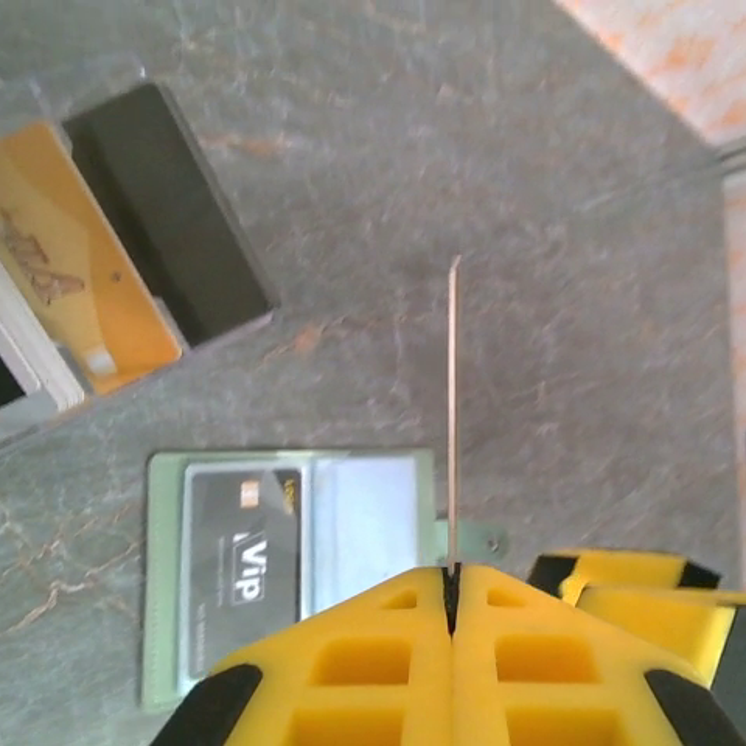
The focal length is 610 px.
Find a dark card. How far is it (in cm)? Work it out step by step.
Location: (241, 508)
Edge pixels: (183, 570), (299, 574)
Apparent span = √((299 - 183)² + (574 - 570)²) = 116 px
True span ≈ 5.5 cm
Depth = focal length × true span / apparent span = 610 × 5.5 / 116 = 28.9 cm
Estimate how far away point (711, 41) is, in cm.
60.3
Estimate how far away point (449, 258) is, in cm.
39.7
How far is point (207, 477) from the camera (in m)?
0.272
